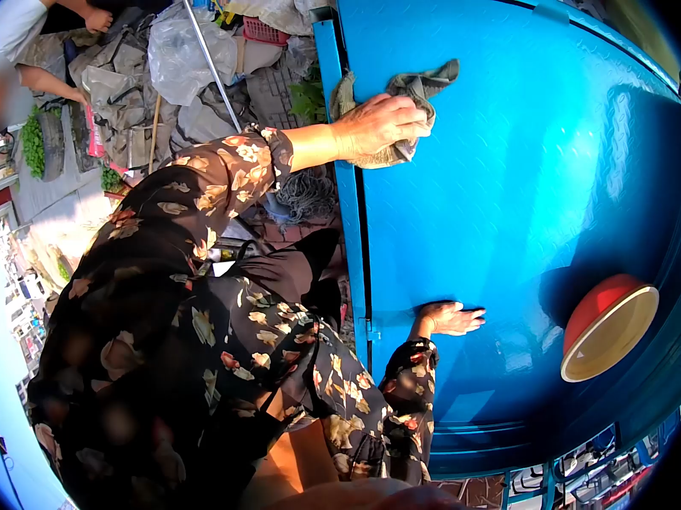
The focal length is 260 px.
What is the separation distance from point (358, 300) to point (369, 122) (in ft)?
1.445

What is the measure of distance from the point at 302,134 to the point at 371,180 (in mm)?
174

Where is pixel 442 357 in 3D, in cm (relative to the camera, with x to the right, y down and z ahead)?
(30.5, 30.1, 69.2)

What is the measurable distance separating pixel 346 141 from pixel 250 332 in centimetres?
27.9

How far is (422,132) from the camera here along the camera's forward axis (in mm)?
357

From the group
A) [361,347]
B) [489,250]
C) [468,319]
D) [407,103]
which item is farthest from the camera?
[361,347]

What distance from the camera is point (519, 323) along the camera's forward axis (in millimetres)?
573

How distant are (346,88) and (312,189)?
765 mm

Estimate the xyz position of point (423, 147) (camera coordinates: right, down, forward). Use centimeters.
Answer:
(14.2, -17.7, 39.7)

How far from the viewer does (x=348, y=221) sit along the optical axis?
1.740 ft

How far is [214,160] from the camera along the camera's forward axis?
0.812 ft

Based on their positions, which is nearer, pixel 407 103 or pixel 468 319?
pixel 407 103

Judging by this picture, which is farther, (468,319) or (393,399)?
(468,319)

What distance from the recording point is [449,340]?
642 millimetres

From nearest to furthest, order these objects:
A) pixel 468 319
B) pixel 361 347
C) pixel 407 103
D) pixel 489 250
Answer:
1. pixel 407 103
2. pixel 489 250
3. pixel 468 319
4. pixel 361 347

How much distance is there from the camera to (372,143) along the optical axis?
0.349 metres

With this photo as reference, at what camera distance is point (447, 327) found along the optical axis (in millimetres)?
586

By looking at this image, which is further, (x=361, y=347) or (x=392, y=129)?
(x=361, y=347)

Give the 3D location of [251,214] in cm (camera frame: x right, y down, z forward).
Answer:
(-44.2, -20.2, 124.7)

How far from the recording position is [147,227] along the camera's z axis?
16.4 cm

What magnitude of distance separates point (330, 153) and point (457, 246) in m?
0.311

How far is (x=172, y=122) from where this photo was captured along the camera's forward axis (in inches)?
36.52

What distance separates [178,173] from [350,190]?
1.087 ft
